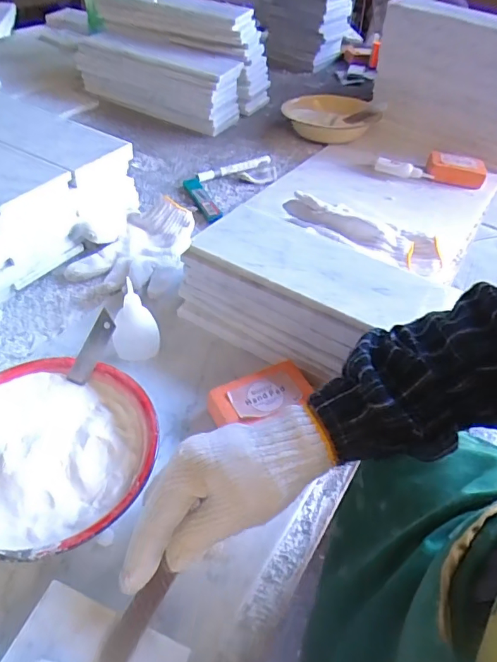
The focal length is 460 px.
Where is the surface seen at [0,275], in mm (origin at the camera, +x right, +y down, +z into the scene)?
(-269, -61, 502)

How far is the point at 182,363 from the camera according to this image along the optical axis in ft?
1.585

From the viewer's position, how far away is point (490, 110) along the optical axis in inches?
31.63

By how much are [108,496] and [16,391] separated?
4.76 inches

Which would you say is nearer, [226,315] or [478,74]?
[226,315]

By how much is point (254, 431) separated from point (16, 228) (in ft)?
1.215

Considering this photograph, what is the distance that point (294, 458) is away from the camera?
0.294 metres

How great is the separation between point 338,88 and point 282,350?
905 mm

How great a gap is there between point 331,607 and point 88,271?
0.478 metres

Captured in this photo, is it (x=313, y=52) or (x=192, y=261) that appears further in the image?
(x=313, y=52)

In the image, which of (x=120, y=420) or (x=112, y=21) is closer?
(x=120, y=420)

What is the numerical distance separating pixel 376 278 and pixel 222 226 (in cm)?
17.0

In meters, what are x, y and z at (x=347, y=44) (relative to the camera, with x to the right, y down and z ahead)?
(0.251, -0.728, 1.178)

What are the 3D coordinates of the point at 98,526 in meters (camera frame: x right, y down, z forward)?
(-0.102, 0.133, 0.315)

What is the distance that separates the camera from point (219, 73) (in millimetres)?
825

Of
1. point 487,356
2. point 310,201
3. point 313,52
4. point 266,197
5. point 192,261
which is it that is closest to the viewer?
point 487,356

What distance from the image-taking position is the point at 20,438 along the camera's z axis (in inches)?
14.19

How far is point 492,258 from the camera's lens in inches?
80.79

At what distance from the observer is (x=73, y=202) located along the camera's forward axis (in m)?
0.562

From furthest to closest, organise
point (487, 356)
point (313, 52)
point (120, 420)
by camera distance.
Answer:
point (313, 52) > point (120, 420) > point (487, 356)

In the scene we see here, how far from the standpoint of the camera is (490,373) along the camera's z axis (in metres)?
0.289

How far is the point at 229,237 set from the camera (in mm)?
482

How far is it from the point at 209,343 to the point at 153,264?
0.137m
